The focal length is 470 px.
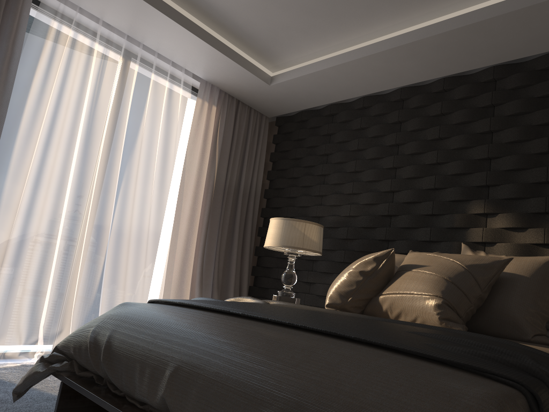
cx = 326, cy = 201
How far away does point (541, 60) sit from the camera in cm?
321

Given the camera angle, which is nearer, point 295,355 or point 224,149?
point 295,355

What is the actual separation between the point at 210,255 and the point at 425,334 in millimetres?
3174

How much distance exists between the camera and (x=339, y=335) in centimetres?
139

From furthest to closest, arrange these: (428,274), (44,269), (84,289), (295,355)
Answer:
(84,289) → (44,269) → (428,274) → (295,355)

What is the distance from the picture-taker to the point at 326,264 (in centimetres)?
408

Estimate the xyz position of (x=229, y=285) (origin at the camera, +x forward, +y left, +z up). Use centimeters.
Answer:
(447, 92, -79)

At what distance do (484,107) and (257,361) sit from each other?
9.07 ft

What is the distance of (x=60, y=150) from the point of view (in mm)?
3332

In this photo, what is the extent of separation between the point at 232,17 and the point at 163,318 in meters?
2.61

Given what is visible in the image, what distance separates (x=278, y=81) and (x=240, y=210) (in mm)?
1307

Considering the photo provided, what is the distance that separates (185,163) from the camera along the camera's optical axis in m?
4.21

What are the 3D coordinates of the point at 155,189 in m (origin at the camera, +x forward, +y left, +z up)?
(4.03, 1.46, 0.10)

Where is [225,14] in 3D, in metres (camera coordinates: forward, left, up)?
(3.58, 0.76, 1.42)

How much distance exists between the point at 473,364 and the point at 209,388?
28.2 inches

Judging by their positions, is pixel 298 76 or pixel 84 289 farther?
pixel 298 76

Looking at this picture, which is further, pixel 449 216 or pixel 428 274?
pixel 449 216

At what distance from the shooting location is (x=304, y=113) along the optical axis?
15.6ft

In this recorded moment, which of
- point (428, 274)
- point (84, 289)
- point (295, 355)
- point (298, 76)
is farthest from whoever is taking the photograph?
point (298, 76)

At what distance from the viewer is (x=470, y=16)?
3.00 meters

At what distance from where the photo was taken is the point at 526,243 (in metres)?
3.01

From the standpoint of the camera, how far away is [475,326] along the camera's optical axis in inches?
91.7

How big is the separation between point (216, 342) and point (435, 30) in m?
2.56
